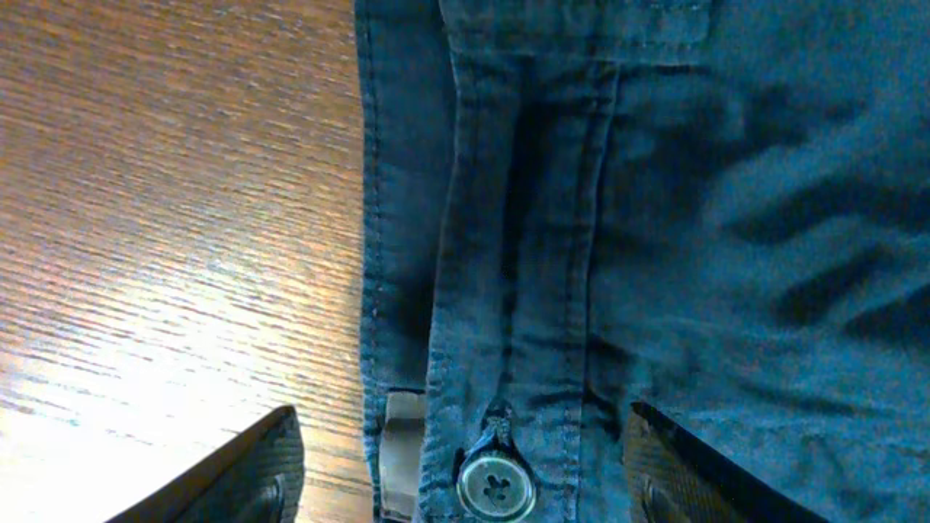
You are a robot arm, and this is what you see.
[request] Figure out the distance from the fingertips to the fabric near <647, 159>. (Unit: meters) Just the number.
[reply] 0.066
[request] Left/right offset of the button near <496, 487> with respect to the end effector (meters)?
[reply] right by 0.008
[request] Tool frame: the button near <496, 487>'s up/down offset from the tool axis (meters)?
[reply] down by 0.025
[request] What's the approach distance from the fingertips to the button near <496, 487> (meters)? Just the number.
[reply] 0.006
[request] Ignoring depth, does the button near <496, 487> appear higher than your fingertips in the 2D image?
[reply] no
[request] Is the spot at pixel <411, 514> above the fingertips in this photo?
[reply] no
